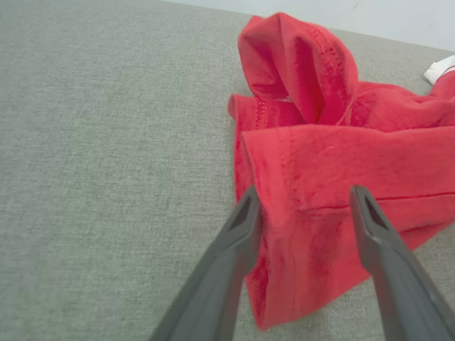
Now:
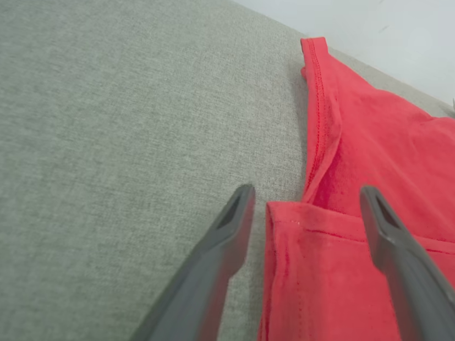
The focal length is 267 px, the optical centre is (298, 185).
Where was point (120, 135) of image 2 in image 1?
[151, 76]
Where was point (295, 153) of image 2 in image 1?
hidden
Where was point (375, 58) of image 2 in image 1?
[357, 31]
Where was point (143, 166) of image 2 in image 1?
[170, 89]
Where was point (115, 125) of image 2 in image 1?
[147, 72]
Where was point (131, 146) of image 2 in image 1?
[160, 81]
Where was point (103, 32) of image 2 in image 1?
[129, 31]
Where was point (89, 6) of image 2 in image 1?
[117, 21]
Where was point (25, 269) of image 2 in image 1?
[106, 140]
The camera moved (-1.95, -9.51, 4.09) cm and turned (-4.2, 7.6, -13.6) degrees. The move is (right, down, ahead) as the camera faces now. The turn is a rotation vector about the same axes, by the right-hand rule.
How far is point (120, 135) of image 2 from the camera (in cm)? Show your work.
In image 1: (151, 76)
Lens distortion: small
Corrected for the turn = (151, 76) rotated by (4.2, -7.6, 13.6) degrees = (131, 2)
Disparity in y = 2 − 135 = -133 px
Pixels from centre = 2 − 185 = -183 px
Depth = (focal length × move down − pixels from centre × move ahead) ÷ disparity = (267 × (-9.51) − (-183) × 4.09) ÷ (-133) = (-2539.17 − (-748.47)) ÷ (-133) = -1790.7 ÷ (-133) = 13.5 cm
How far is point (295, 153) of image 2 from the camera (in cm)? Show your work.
In image 1: hidden, so can't triangulate
Depth by eye ≈ 17.9 cm
